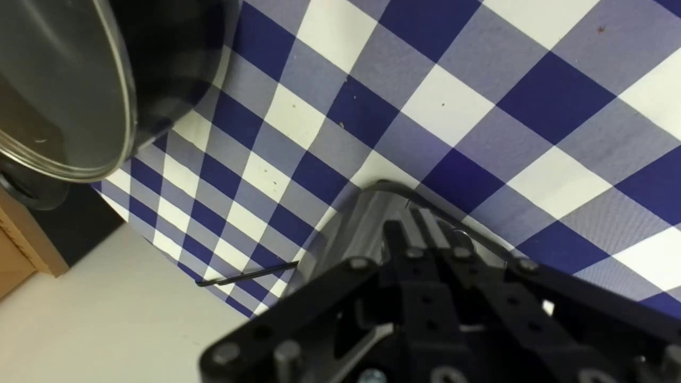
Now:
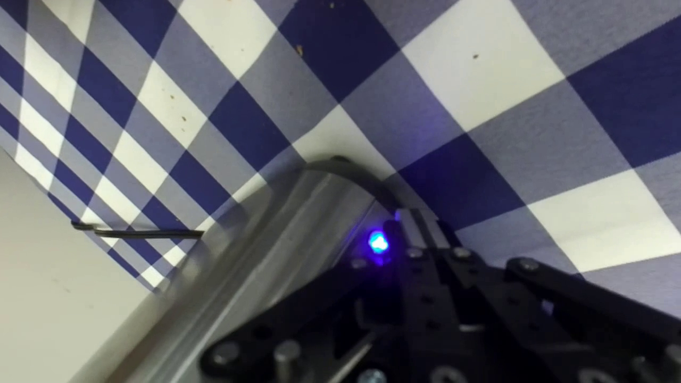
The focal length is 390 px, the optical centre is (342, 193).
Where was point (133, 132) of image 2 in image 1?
[240, 200]
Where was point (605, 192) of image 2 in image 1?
[547, 162]
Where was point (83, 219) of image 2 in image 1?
[205, 277]
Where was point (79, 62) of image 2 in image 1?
[201, 163]
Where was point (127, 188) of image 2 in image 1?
[239, 242]
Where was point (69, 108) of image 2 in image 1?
[194, 195]
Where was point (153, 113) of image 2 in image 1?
[253, 184]
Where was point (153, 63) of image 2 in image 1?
[251, 152]
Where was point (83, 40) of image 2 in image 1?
[204, 149]
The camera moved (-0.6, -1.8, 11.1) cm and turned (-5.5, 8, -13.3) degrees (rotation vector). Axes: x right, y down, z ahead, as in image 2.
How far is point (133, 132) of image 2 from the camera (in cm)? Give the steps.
Same point in image 1: (240, 200)
Lens distortion: small
With the camera's turn undone = (240, 200) rotated by (5.5, -8, 13.3) degrees = (185, 131)
Parallax in x = 185 − 133 = 52 px
Pixels from centre = 185 − 342 = -157 px
Depth = (focal length × move right − pixels from centre × move ahead) / parallax = (390 × (-0.6) − (-157) × 11.1) / 52 = (-234 − (-1742.7)) / 52 = 1508.7 / 52 = 29.0 cm
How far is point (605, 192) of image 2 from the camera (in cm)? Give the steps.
Same point in image 1: (547, 162)
Lens distortion: small
With the camera's turn undone = (547, 162) rotated by (5.5, -8, 13.3) degrees = (489, 167)
Parallax in x = 489 − 605 = -116 px
Pixels from centre = 489 − 342 = 147 px
Depth = (focal length × move right − pixels from centre × move ahead) / parallax = (390 × (-0.6) − 147 × 11.1) / (-116) = (-234 − 1631.7) / (-116) = -1865.7 / (-116) = 16.1 cm
